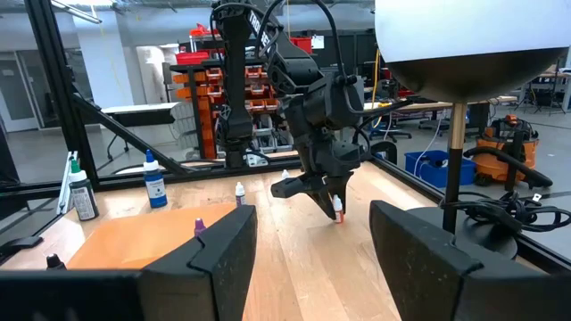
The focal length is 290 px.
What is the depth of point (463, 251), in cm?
6.7
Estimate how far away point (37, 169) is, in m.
2.877
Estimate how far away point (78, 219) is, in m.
0.564
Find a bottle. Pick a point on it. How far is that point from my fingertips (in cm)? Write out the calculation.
Where the fingertips would meet: pixel (315, 211), depth ~ 10.9 cm
Bottle: pixel (153, 176), depth ~ 58.2 cm
Forward = object depth - fingertip depth = 58.2 - 10.9 = 47.3 cm
Right of the fingertips ~ -27.9 cm
Down from the fingertips ~ 1.2 cm
Straight-line distance = sqrt(forward**2 + right**2 + down**2) = sqrt(47.3**2 + (-27.9)**2 + 1.2**2) = 54.9 cm
